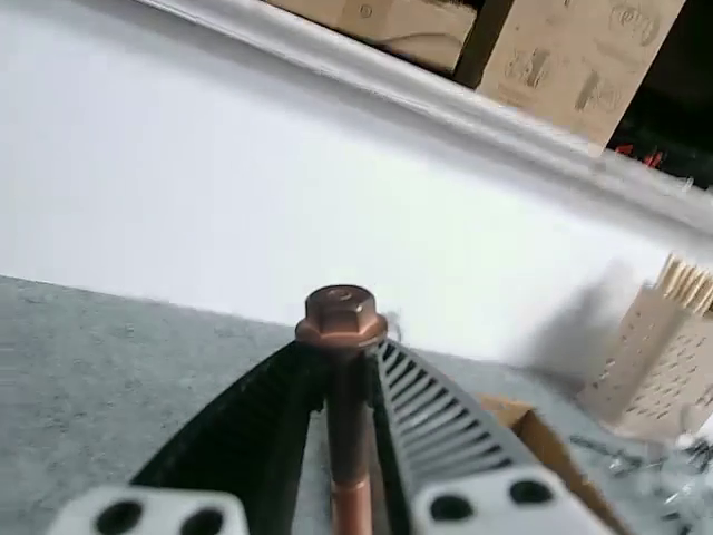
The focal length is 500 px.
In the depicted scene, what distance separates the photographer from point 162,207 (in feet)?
1.502

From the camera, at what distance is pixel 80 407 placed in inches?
12.88

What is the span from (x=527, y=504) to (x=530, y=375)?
60.0 cm

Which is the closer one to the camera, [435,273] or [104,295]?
[104,295]

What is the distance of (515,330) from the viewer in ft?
1.944

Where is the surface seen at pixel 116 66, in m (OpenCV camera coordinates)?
(-0.197, -0.165, 0.413)

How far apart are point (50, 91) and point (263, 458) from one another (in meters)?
0.437

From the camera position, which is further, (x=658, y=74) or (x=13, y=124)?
(x=658, y=74)

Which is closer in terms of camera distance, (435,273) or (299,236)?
(299,236)

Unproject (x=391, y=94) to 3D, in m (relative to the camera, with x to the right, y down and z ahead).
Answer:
(0.031, -0.155, 0.448)

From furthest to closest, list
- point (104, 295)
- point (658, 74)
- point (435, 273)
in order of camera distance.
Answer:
point (658, 74) > point (435, 273) > point (104, 295)

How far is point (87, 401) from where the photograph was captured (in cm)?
33.4

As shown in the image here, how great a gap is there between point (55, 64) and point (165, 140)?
99mm

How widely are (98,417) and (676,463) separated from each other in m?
0.534

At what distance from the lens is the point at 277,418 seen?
9.9 cm

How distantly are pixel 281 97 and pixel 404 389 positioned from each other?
384 millimetres

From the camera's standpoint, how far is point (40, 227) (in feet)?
1.458

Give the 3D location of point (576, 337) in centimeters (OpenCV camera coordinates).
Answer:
(26.9, 8.4, 61.7)

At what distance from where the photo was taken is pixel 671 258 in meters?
0.572

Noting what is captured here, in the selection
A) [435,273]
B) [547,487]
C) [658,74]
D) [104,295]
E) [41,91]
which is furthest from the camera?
[658,74]

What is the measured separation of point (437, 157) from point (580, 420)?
33.6cm

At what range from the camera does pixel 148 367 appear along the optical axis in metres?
0.392

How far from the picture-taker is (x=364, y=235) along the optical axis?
19.73 inches
